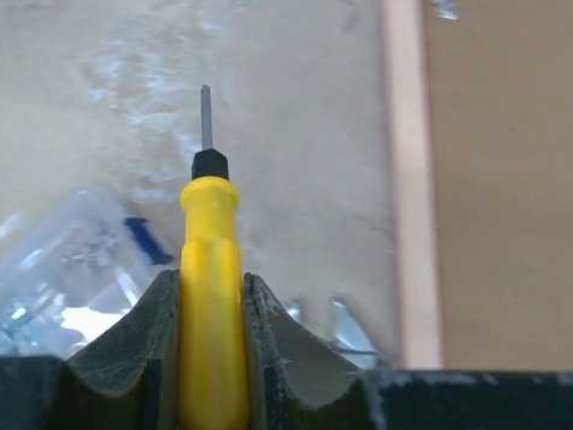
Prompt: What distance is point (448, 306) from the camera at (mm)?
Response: 250 millimetres

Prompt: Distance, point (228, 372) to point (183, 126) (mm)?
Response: 198 millimetres

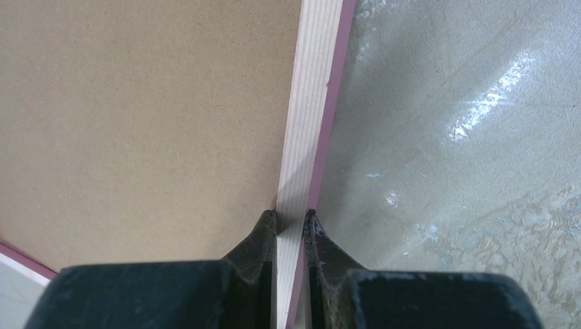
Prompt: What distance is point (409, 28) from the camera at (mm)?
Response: 151 millimetres

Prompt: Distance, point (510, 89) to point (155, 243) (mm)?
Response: 270 millimetres

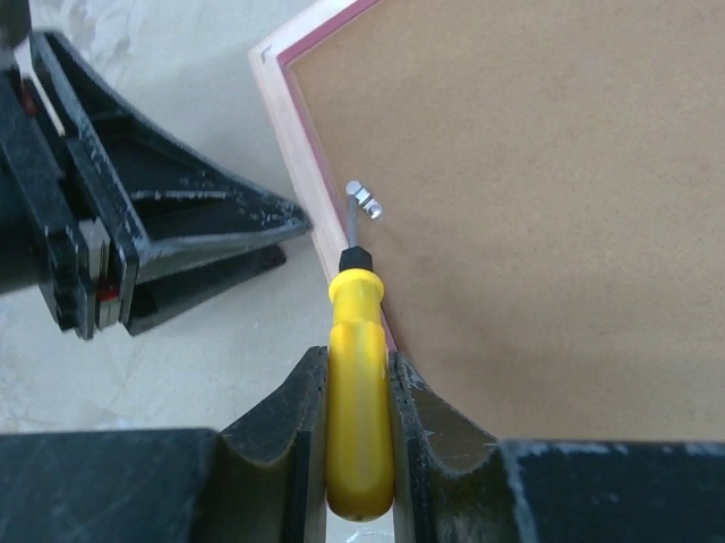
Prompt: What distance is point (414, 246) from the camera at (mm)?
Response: 226 millimetres

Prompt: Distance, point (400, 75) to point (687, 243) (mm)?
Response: 150 millimetres

